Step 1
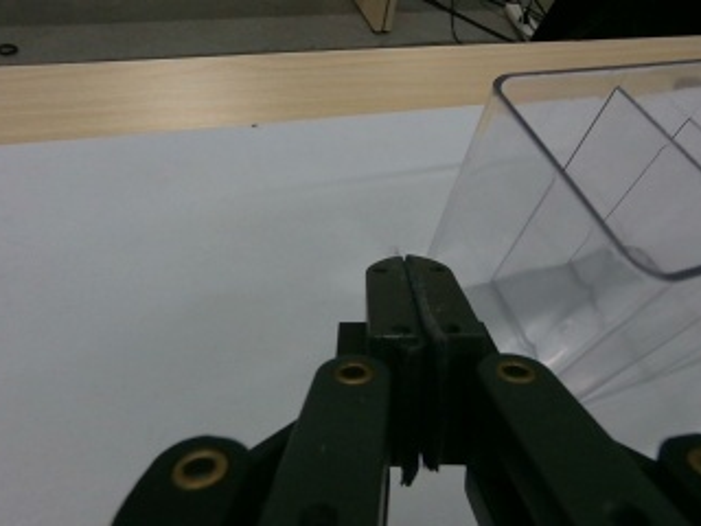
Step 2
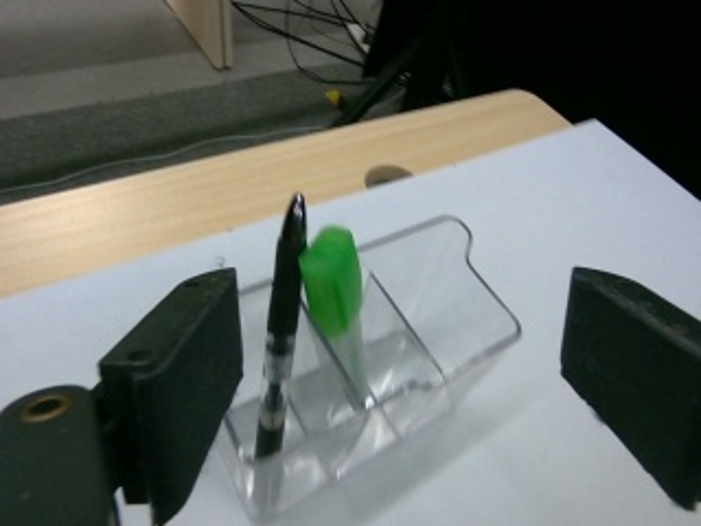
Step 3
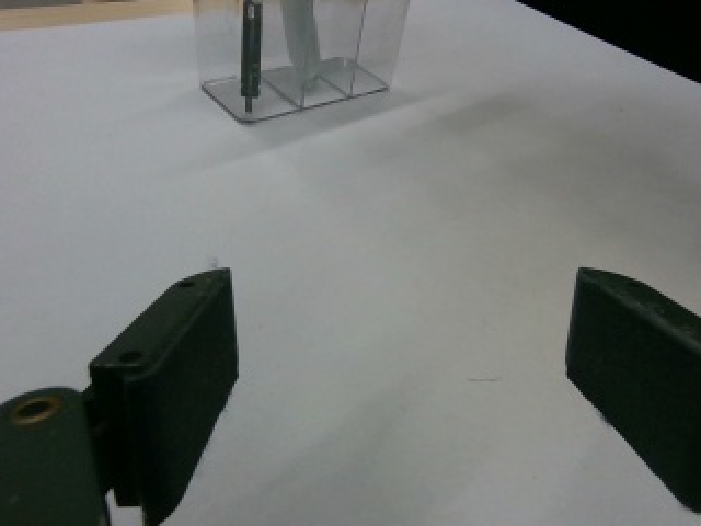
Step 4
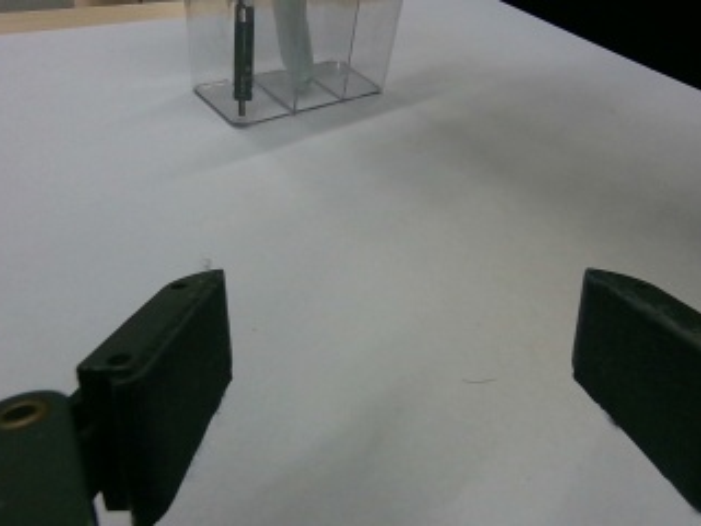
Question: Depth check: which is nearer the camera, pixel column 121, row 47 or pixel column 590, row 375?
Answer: Pixel column 590, row 375 is in front.

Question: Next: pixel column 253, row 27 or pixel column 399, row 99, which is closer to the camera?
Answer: That's pixel column 253, row 27.

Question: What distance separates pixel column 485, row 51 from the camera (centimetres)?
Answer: I'd say 46.1 centimeters.

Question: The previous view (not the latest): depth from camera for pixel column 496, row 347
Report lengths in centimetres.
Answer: Roughly 19.6 centimeters from the viewpoint.

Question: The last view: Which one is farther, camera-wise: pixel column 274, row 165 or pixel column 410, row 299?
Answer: Pixel column 274, row 165, it's more distant.

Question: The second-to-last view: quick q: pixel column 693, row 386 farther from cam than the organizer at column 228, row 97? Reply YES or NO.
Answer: NO.

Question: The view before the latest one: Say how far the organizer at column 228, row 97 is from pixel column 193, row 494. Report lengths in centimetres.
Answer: 22.9 centimeters or so.

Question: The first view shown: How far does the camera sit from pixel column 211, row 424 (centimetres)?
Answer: Estimated at 15.5 centimeters.

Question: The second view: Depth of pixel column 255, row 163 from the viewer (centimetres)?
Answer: About 40.8 centimeters from the camera.

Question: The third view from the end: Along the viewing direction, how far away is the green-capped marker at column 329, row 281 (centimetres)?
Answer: Somewhere near 16.9 centimeters.

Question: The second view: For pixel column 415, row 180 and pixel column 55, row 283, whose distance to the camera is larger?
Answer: That's pixel column 415, row 180.

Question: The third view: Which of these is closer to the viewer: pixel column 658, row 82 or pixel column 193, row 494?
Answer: Pixel column 193, row 494 is closer.

